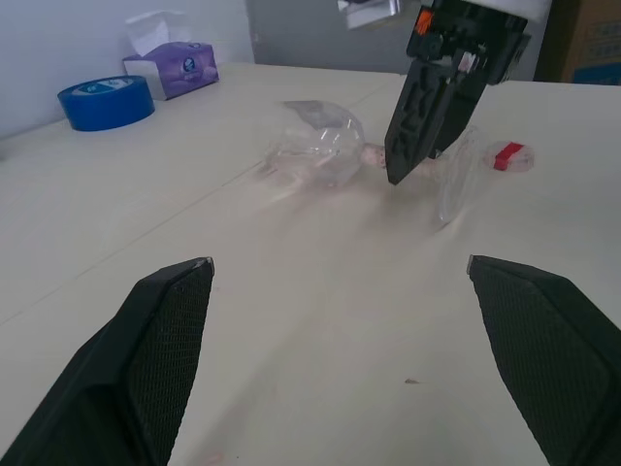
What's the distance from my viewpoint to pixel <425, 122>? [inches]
approx. 8.9 in

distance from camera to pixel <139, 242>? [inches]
approx. 11.4 in

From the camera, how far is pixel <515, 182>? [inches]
approx. 11.7 in

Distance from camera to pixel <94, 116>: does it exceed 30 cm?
yes

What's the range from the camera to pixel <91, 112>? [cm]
approx. 50.4 cm

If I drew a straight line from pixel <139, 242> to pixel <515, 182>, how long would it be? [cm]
approx. 29.5 cm

